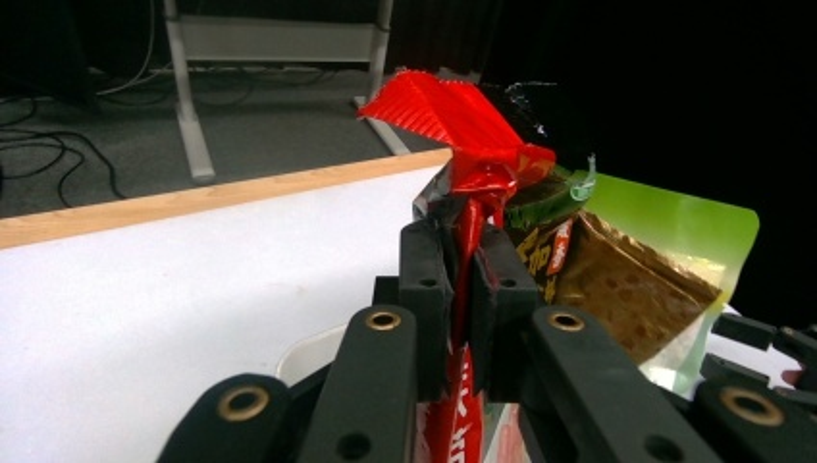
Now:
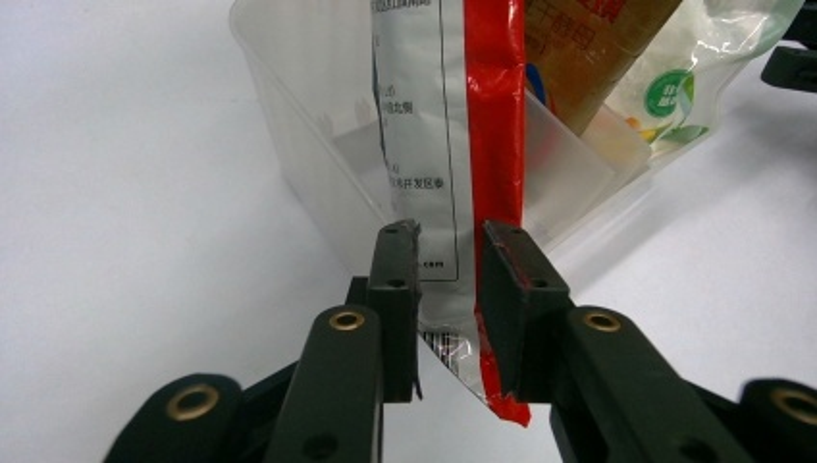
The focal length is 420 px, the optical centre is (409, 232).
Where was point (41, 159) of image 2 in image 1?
[102, 421]
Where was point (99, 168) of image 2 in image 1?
[145, 432]
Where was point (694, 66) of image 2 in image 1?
hidden
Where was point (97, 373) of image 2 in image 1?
out of view
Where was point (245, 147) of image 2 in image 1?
hidden
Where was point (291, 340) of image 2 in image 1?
out of view
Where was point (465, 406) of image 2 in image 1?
out of view
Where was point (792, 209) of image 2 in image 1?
out of view
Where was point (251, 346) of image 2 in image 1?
out of view
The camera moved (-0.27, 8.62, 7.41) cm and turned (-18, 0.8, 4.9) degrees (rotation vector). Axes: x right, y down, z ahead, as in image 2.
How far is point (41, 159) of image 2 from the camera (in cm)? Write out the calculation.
Match in image 1: (102, 421)
Lens distortion: small
With the camera's turn undone = (102, 421) rotated by (18, -0.8, -4.9) degrees = (132, 302)
Parallax in y = 302 − 159 = 143 px
Pixels from centre = 302 − 232 = 70 px
Depth = (focal length × move down − pixels from centre × move ahead) / parallax = (420 × 8.62 − 70 × 7.41) / 143 = (3620.4 − 518.7) / 143 = 3101.7 / 143 = 21.7 cm
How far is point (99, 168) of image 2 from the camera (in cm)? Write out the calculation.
Match in image 1: (145, 432)
Lens distortion: small
With the camera's turn undone = (145, 432) rotated by (18, -0.8, -4.9) degrees = (174, 307)
Parallax in y = 307 − 168 = 139 px
Pixels from centre = 307 − 232 = 75 px
Depth = (focal length × move down − pixels from centre × move ahead) / parallax = (420 × 8.62 − 75 × 7.41) / 139 = (3620.4 − 555.75) / 139 = 3064.65 / 139 = 22.0 cm
